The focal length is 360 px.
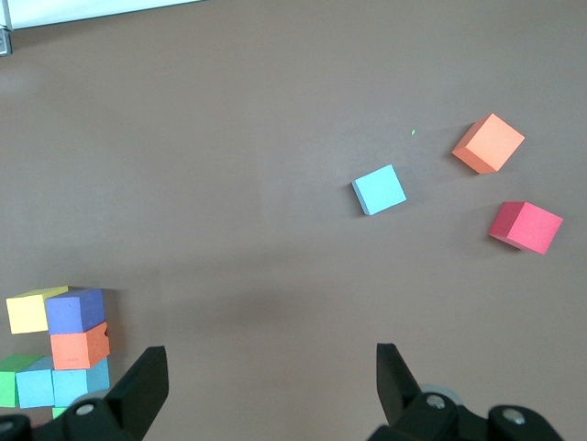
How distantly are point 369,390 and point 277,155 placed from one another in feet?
1.413

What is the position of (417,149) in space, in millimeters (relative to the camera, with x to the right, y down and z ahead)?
(200, -119, 580)

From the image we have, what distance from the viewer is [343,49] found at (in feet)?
1.896

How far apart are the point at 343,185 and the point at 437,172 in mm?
154

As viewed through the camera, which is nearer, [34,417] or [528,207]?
[528,207]

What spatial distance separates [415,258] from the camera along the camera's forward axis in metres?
0.590

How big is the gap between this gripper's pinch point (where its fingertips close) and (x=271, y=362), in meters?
0.489

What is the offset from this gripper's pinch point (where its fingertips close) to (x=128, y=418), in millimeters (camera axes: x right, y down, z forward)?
(-44, 5, -48)

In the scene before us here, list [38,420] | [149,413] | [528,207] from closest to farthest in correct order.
[149,413], [528,207], [38,420]

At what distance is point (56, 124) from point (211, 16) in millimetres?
329

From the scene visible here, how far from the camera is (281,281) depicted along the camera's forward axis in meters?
0.607

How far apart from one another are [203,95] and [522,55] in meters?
0.522

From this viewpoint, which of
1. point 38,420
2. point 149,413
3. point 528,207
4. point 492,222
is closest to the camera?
point 149,413

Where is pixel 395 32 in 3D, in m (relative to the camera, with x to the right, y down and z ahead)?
(0.162, -0.307, 0.571)

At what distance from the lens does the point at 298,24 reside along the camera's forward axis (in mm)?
580

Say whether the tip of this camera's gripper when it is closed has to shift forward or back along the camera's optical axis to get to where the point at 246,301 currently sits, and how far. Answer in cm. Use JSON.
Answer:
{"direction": "forward", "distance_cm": 44.9}

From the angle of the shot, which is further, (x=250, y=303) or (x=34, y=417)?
(x=34, y=417)

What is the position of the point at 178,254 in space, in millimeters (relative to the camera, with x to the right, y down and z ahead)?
(-204, 57, 615)

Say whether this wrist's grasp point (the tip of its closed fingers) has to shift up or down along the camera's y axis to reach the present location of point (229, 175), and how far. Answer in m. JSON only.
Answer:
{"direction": "up", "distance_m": 0.138}

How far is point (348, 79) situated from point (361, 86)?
2.4 cm

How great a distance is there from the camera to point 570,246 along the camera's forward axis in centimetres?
57.3

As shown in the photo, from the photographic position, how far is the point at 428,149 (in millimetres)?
578

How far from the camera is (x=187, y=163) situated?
605 millimetres

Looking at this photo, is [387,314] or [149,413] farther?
[387,314]

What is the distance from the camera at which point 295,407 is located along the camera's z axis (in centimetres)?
61.7

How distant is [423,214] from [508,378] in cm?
31.3

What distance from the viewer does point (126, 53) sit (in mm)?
601
